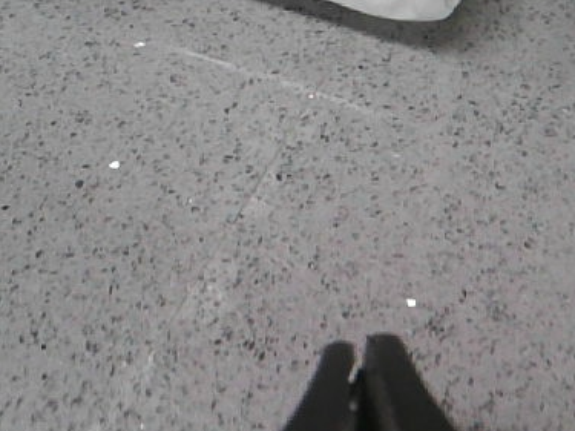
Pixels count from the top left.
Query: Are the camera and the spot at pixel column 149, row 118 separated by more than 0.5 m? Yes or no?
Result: no
